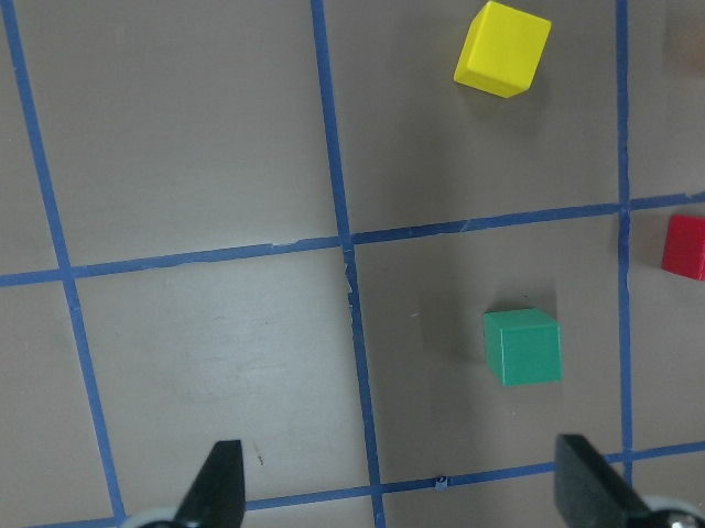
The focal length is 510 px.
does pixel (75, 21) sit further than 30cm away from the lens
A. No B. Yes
B
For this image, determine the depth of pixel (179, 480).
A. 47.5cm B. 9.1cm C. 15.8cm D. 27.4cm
A
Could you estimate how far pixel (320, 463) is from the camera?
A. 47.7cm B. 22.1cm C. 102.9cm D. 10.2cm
A
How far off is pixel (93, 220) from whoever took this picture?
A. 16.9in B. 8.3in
A
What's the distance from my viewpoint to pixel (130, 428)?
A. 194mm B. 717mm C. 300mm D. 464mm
D
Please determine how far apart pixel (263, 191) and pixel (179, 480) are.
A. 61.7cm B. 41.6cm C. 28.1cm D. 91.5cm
C
